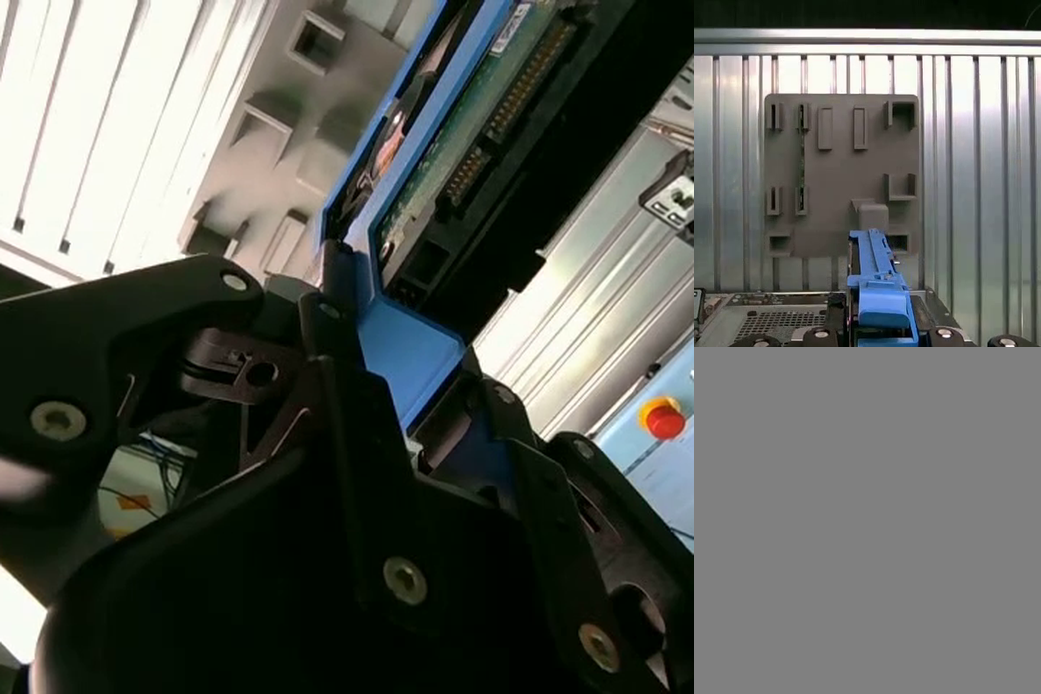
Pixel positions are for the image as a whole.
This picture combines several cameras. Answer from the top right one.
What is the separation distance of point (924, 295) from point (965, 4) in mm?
1193

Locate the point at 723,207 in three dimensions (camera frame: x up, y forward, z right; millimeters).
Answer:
(-45, 459, -194)

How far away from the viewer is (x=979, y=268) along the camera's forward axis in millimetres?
492

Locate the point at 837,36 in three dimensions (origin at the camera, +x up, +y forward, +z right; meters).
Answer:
(0.186, 0.463, -0.041)

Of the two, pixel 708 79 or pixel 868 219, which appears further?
pixel 708 79

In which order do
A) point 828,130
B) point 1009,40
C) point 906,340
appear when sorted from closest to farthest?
1. point 906,340
2. point 828,130
3. point 1009,40

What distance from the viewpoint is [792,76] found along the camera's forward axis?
18.18 inches

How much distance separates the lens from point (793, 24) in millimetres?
1259

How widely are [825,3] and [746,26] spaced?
11.97 inches

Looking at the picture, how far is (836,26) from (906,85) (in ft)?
3.004

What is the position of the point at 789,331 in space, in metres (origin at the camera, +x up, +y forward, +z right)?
(-0.161, 0.353, -0.079)

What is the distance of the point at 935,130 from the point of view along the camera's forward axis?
48.2 centimetres

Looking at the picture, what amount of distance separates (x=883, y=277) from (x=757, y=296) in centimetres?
34.4

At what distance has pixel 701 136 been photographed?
454mm

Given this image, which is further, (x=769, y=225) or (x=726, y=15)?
(x=726, y=15)

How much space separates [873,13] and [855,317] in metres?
1.323

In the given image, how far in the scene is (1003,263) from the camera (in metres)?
0.495

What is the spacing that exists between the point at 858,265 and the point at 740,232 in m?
0.328

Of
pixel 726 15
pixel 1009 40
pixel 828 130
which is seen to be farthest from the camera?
pixel 726 15

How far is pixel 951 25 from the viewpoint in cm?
129.9

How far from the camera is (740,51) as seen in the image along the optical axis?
455 millimetres

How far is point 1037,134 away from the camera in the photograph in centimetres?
49.5
